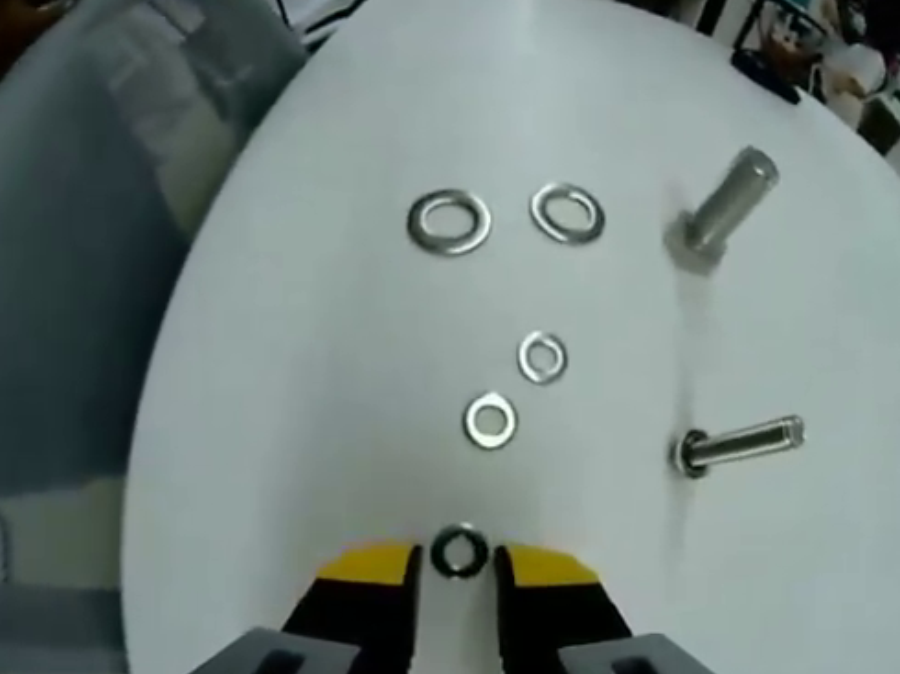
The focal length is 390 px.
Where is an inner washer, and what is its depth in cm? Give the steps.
Position in the image: (443, 245)
Edges: (408, 223), (491, 223)
Apparent size = 491 - 408 = 83 px
True size ~ 3.6 cm
Distance from the camera = focal length * true size / apparent size = 390 * 3.6 / 83 = 16.9 cm
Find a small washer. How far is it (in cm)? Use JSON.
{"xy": [559, 190], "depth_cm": 16.5}
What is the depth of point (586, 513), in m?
0.125
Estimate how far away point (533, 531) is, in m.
0.123
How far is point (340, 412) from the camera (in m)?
0.137
